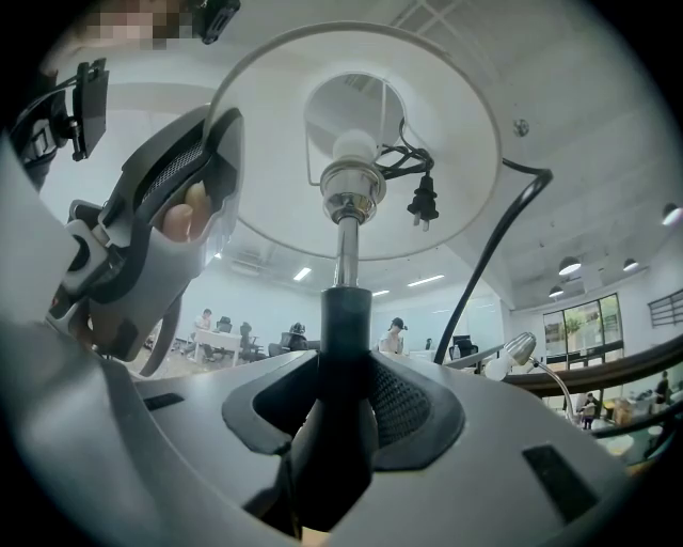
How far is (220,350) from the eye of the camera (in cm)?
379.5

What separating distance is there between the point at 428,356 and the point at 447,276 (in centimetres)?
405.2

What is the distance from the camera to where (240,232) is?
3.944m

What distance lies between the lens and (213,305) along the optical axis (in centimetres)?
436.7

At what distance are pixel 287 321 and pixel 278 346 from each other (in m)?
4.099

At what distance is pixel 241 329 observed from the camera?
4509mm

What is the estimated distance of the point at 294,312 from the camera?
17.972 feet

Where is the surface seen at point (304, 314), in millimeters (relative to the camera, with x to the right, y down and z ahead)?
(-1356, 1474, 5604)

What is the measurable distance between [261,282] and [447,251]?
243.27 inches

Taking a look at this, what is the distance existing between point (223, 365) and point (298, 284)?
11.802ft

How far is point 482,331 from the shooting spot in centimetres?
338.7

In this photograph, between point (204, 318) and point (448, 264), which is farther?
point (448, 264)

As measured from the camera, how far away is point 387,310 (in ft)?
20.263

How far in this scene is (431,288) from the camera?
5.206m

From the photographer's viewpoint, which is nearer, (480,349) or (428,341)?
(480,349)

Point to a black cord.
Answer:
(486, 258)

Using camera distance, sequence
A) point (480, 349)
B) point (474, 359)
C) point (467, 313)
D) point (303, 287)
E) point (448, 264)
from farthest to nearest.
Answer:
point (303, 287) → point (448, 264) → point (467, 313) → point (480, 349) → point (474, 359)

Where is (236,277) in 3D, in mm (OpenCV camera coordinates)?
(-3697, 128, 5034)
